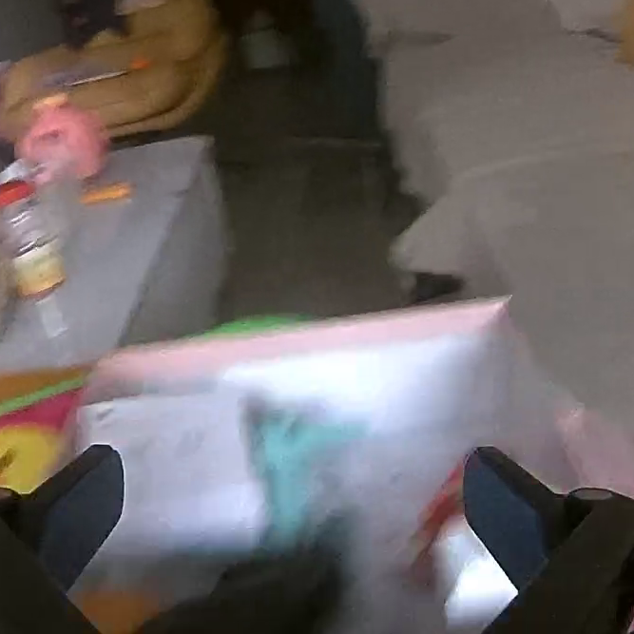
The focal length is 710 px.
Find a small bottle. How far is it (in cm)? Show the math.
Position in the image: (29, 229)
Edge pixels: (11, 181), (47, 294)
Apparent size = √((47 − 11)² + (294 − 181)²) = 119 px
Actual size ≈ 15.2 cm
Depth = focal length × actual size / apparent size = 710 × 15.2 / 119 = 90.7 cm
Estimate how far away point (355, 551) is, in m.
0.272
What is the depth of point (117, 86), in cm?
203.5
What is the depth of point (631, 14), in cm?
124.6
